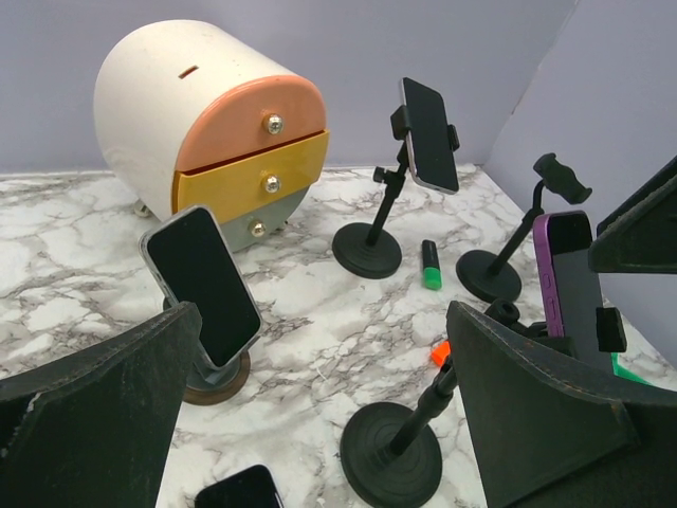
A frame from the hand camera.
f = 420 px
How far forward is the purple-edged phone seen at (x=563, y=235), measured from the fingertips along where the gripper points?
69 mm
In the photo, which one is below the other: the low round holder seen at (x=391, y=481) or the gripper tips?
the low round holder seen at (x=391, y=481)
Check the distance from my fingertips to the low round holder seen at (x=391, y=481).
340 mm
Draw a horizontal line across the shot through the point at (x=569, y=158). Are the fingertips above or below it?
below
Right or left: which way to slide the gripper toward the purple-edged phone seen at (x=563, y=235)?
right
